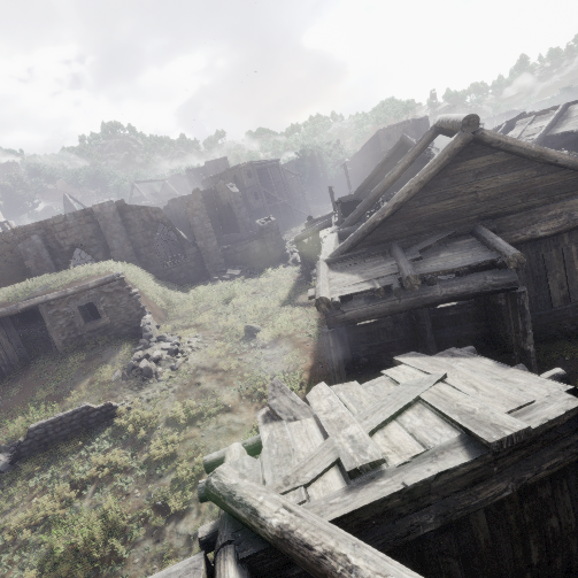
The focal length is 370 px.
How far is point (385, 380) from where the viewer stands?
6.68m

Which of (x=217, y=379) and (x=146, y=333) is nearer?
(x=217, y=379)

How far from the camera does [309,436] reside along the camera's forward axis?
222 inches

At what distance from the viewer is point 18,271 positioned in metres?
22.6

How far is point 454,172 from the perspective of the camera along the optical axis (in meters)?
9.87

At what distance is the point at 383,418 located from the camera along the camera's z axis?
5212 millimetres

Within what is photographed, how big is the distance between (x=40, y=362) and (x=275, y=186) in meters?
41.3

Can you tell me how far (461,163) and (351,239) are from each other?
3511 mm

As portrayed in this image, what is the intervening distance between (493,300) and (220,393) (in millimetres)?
8953

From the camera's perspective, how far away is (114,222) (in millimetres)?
23606

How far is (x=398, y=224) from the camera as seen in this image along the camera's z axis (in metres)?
10.6

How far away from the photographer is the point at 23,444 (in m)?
11.5

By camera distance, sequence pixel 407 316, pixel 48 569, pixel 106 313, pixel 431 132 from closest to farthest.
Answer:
pixel 48 569 < pixel 407 316 < pixel 431 132 < pixel 106 313

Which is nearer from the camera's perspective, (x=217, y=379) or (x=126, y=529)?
(x=126, y=529)

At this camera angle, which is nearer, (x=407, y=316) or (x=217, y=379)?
(x=407, y=316)

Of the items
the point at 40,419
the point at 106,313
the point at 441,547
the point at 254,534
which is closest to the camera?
the point at 254,534

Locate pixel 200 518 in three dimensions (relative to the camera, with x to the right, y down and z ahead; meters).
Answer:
(-2.04, 5.33, 8.51)

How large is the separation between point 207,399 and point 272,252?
54.9 ft

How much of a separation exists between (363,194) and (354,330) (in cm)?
1463

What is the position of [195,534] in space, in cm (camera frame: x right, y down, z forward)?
(-208, 551, 822)

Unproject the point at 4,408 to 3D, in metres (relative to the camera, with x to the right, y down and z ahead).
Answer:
(-10.85, 4.56, 14.11)

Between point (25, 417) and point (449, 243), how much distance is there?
610 inches

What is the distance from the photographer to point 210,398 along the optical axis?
12.3m
